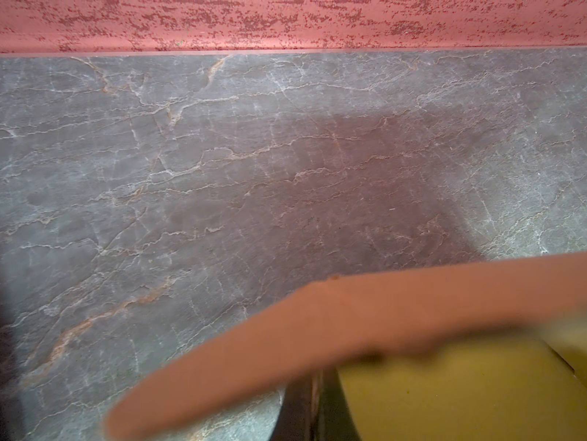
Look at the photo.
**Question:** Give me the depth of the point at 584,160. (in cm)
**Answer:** about 28.3 cm

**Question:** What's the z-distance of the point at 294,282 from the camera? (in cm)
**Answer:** about 21.4 cm

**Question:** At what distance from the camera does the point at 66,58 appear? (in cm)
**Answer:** about 28.4 cm

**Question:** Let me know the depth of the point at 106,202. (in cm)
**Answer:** about 23.0 cm

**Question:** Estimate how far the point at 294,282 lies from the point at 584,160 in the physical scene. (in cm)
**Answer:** about 39.3 cm

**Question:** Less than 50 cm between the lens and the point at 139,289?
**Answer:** yes

